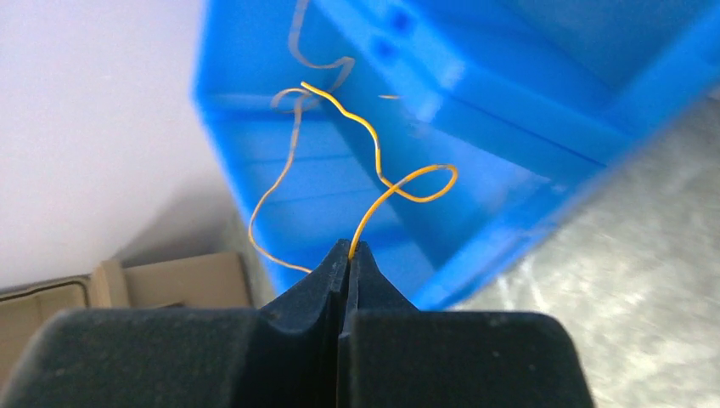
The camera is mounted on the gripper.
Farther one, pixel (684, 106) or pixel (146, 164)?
Looks like pixel (146, 164).
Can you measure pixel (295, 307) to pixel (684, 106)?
Close to 12.9 centimetres.
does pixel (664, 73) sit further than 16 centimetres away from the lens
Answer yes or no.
no
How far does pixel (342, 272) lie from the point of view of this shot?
The camera is 10.6 centimetres from pixel (342, 272).
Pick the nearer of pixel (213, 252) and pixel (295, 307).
That's pixel (295, 307).
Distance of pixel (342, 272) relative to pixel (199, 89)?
Approximately 23.6 centimetres.
